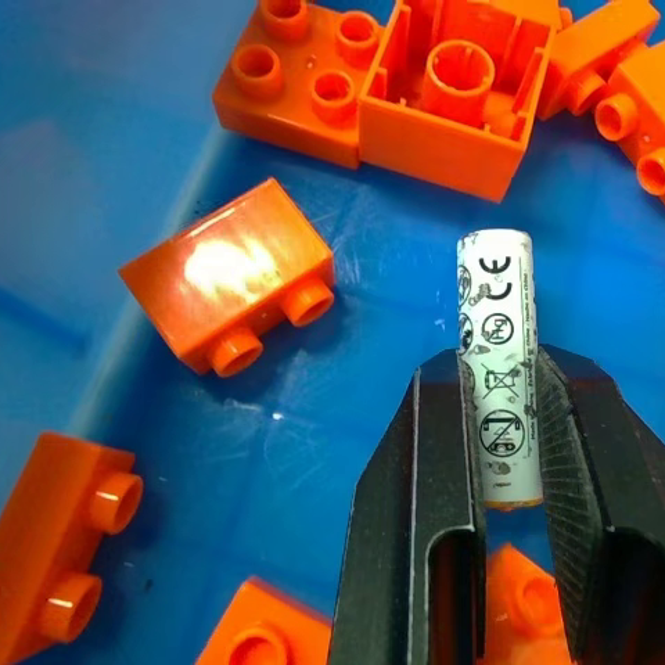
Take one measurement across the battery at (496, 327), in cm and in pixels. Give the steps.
Actual size ≈ 4.9 cm
Edges: (493, 229), (503, 506)
Size in pixels = √((503 − 493)² + (506 − 229)²) = 277 px
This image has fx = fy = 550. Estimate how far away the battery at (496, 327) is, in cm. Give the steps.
Depth = focal length × actual size ÷ size in pixels = 550 × 4.9 ÷ 277 = 9.7 cm
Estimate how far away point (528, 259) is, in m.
0.10
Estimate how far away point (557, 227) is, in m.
0.12
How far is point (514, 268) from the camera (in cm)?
10.0
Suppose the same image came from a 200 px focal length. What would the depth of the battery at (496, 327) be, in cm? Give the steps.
Depth = focal length × actual size ÷ size in pixels = 200 × 4.9 ÷ 277 = 3.5 cm
